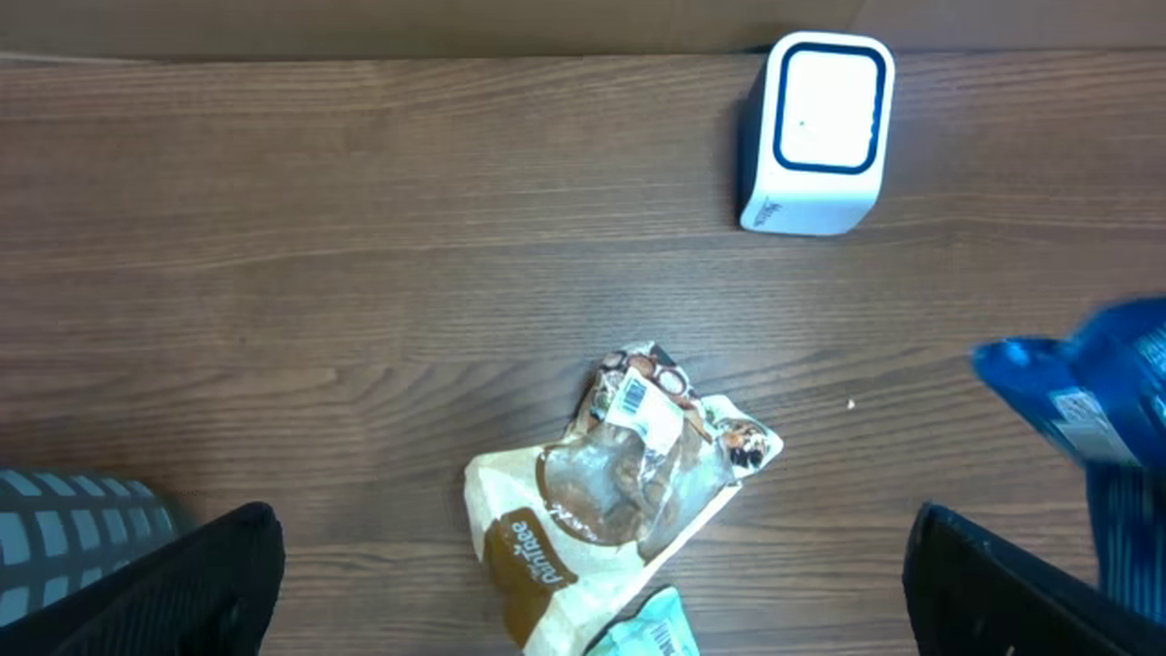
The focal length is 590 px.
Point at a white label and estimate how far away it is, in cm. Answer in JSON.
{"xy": [642, 410], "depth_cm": 38.4}
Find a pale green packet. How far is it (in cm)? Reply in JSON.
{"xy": [665, 622], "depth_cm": 38.7}
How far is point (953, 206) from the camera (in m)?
0.475
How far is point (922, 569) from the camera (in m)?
0.086
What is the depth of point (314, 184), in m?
0.458
